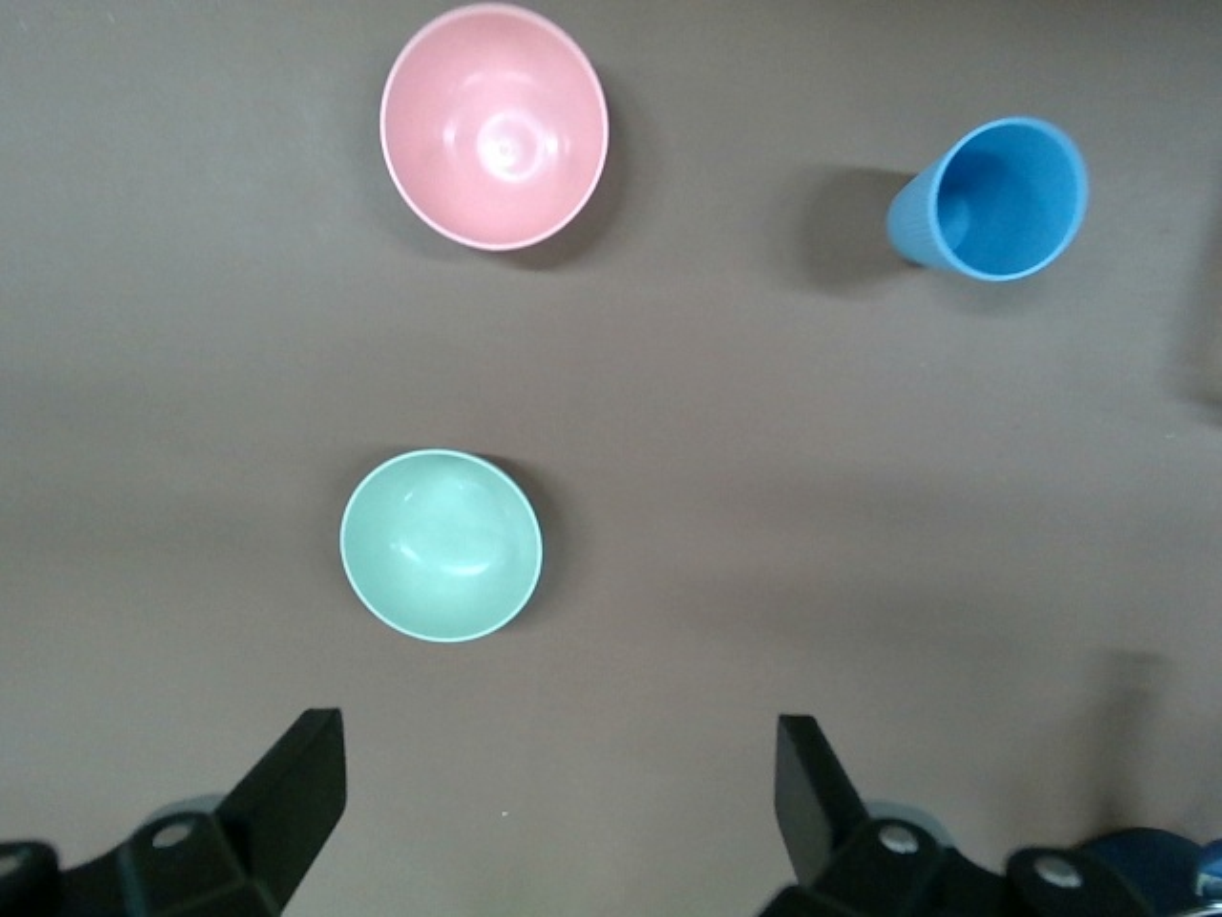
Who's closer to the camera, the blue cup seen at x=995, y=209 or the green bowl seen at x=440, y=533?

blue cup

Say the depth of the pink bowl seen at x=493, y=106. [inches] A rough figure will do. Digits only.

18

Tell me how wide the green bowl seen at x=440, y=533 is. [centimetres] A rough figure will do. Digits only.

14

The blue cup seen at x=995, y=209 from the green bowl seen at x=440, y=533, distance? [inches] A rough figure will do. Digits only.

17

